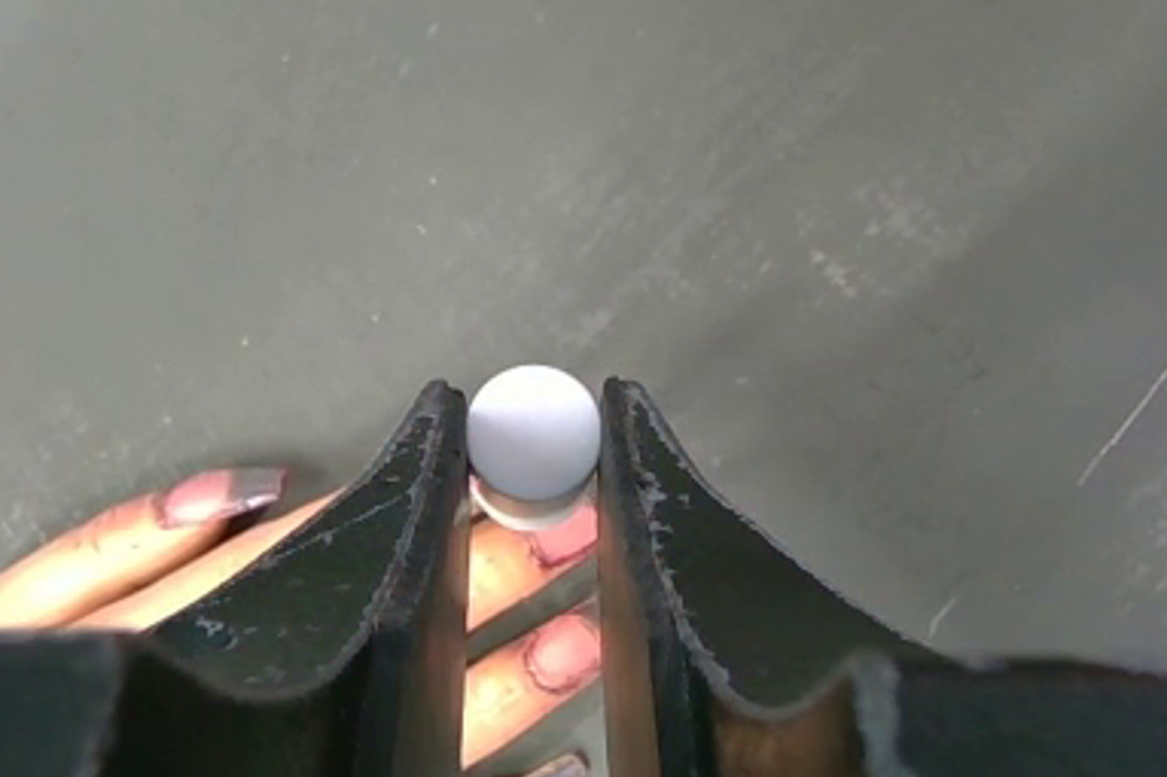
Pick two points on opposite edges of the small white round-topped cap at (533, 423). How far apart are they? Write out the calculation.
Real size ≈ 1.8 cm
Edge pixels: (533, 367), (533, 528)
Size in the image = 528 - 367 = 161 px
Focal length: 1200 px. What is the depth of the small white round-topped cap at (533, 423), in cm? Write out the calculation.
Distance from the camera = focal length * real size / size in the image = 1200 * 1.8 / 161 = 13.4 cm
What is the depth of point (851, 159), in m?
0.182
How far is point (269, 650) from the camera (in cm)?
7.3
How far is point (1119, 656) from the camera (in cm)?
17.0
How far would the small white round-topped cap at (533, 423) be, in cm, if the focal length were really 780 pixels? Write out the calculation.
Distance from the camera = focal length * real size / size in the image = 780 * 1.8 / 161 = 8.7 cm
